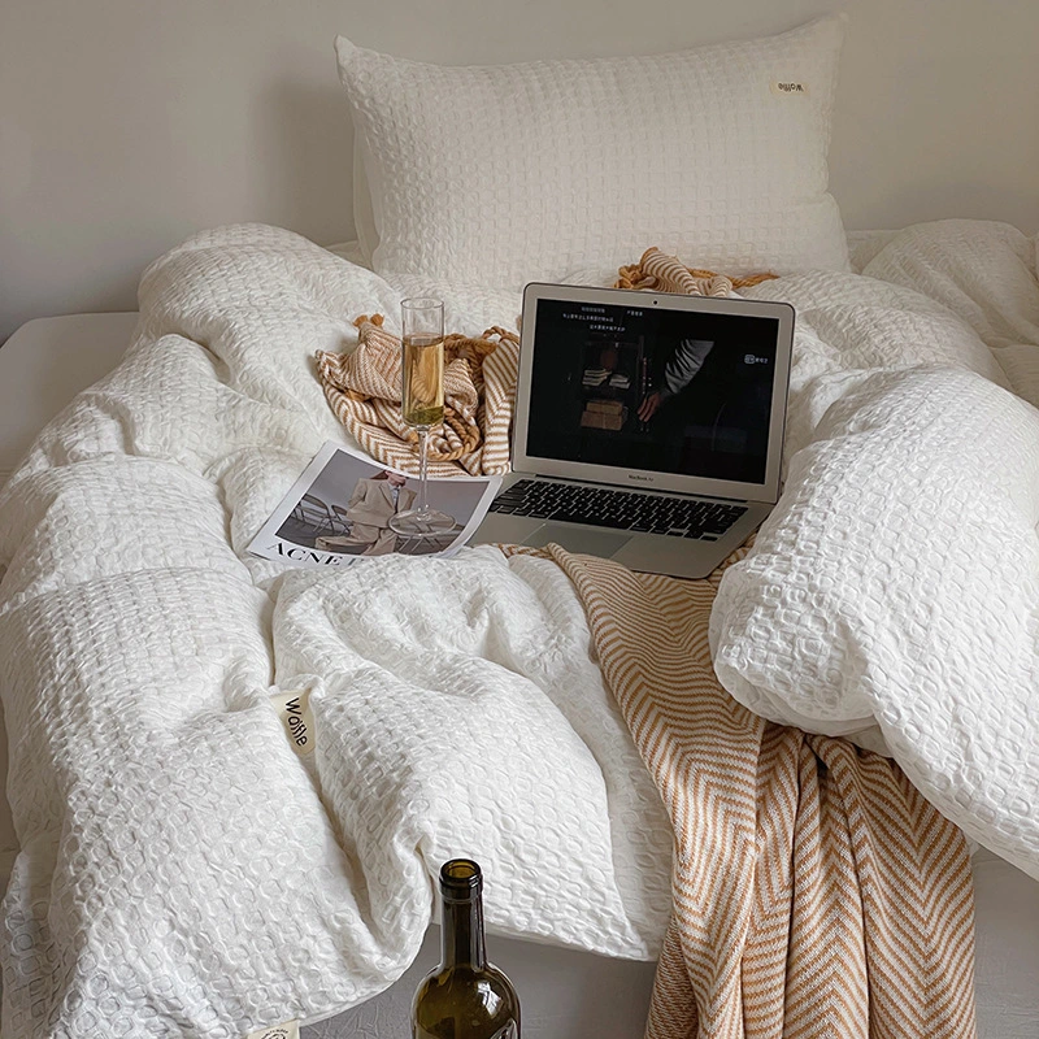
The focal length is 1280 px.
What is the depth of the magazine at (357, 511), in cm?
136.0
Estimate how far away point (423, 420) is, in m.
1.35
